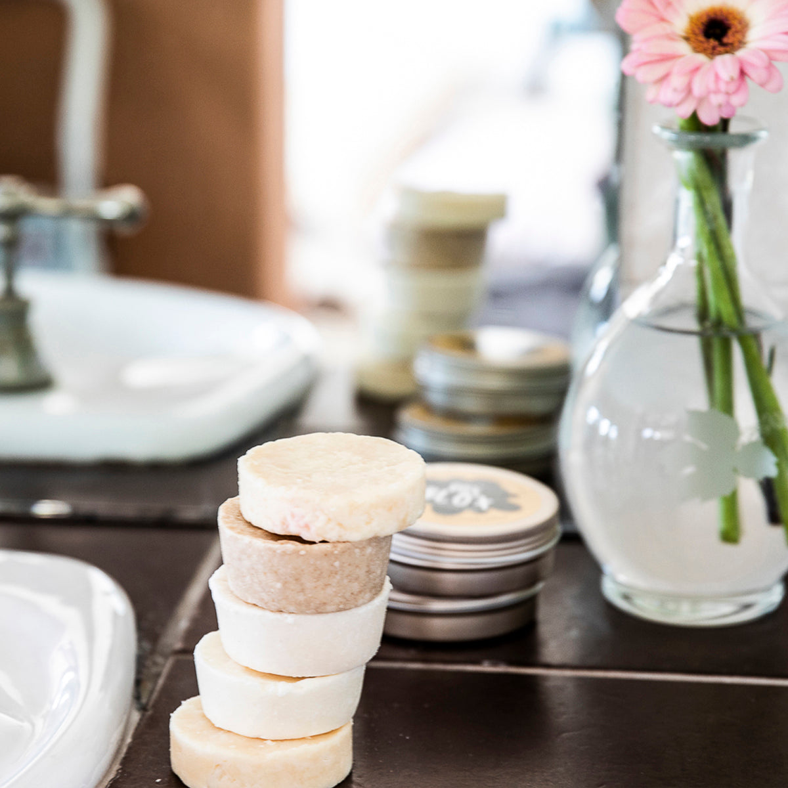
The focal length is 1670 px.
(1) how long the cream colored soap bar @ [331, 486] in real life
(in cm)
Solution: 6.9
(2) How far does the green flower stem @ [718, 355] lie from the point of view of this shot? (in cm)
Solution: 75.8
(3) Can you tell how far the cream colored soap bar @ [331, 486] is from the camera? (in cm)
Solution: 61.3
